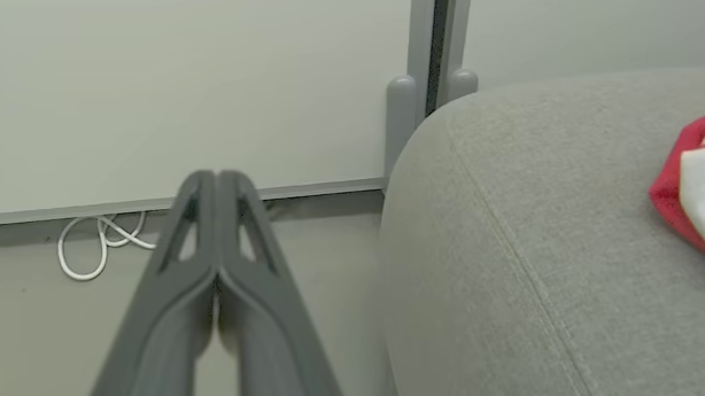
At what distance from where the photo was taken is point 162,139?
75.4 cm

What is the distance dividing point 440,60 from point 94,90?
46.8 centimetres

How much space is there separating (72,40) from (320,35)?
319 millimetres

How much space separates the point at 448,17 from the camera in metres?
0.747

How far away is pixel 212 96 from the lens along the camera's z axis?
2.410 ft

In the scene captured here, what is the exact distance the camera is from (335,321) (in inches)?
29.19

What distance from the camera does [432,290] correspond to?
40.8 cm

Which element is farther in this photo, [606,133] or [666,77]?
[666,77]

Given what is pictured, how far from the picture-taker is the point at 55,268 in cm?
79.4

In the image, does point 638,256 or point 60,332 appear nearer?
point 638,256

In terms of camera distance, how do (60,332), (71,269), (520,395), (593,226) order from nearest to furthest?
1. (520,395)
2. (593,226)
3. (60,332)
4. (71,269)

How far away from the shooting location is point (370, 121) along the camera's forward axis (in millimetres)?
808

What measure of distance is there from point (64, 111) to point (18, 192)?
0.534 ft

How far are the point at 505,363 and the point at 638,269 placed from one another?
7.9 centimetres

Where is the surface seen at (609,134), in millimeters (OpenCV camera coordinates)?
(165, -43, 412)

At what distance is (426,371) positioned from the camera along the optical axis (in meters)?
0.412

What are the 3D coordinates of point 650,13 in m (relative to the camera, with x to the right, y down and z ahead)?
(0.374, -0.238, 0.793)

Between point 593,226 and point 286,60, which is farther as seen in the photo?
point 286,60

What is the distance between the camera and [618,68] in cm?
83.3

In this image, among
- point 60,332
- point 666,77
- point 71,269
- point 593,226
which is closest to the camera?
point 593,226

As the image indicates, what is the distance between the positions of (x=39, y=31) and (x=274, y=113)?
32.8 centimetres

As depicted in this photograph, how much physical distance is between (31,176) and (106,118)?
0.154 m

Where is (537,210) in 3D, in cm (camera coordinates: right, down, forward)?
(10.6, 0.7, 36.3)
